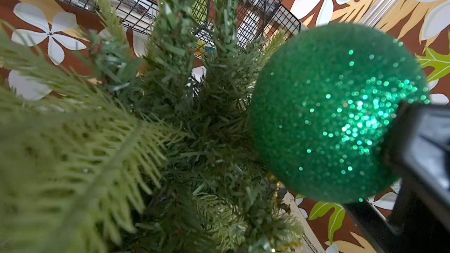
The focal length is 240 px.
Prompt: Does a 60mm opening suffice to grasp the glittery green ball across its width? (yes/no)
Response: Yes

Prompt: How far back from the lens is the glittery green ball? A rough figure will do.
Response: 62mm

